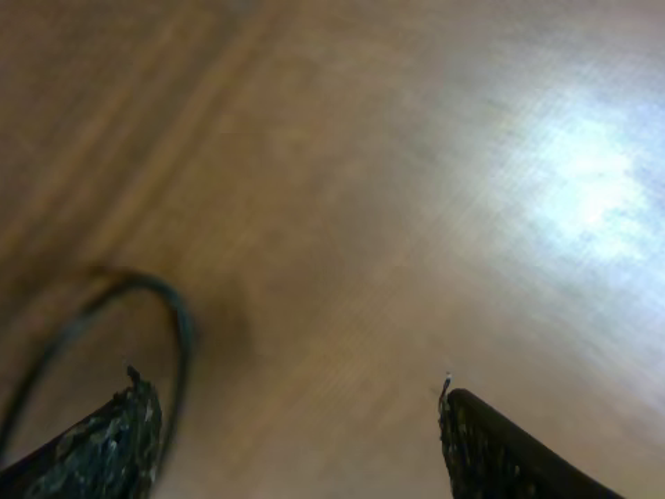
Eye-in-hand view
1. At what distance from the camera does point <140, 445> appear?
8.3cm
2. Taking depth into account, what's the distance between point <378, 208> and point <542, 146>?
5.5cm
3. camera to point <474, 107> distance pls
13.6cm
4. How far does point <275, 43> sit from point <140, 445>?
10.4cm
